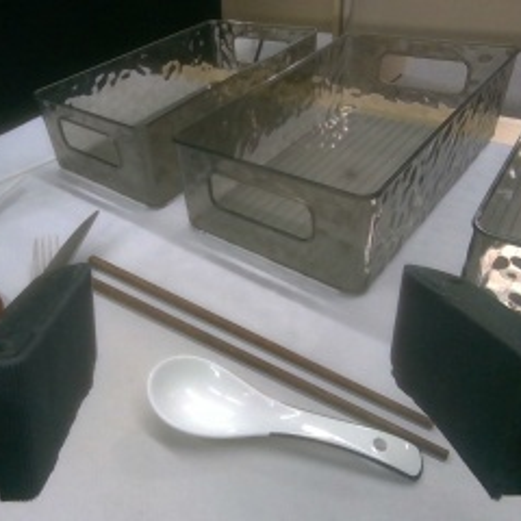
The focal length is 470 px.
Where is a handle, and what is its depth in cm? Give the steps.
Location: (363, 439)
Endpoints: (284, 418), (422, 463)
Size in pixels = sqrt((422 - 284)^2 + (463 - 418)^2) = 145 px
True size ≈ 6.4 cm
Depth = focal length * true size / size in pixels = 470 * 6.4 / 145 = 20.7 cm
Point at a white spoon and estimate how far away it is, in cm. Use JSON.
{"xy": [207, 402], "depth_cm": 24.9}
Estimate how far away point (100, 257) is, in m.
0.366
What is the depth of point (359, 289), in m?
0.296
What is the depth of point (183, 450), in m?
0.239
